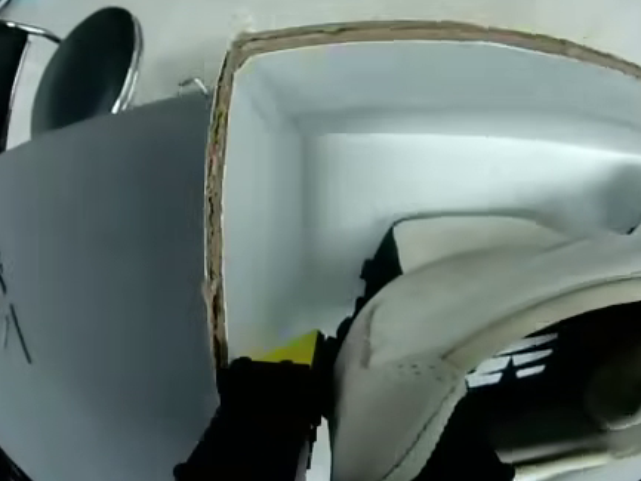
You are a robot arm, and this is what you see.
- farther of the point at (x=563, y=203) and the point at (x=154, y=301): The point at (x=154, y=301).
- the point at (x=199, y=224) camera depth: 182 millimetres.
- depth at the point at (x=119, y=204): 191 millimetres.
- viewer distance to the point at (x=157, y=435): 205 millimetres.
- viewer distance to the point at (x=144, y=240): 189 millimetres.
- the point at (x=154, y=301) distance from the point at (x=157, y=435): 132 millimetres.
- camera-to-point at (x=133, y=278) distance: 193 millimetres.
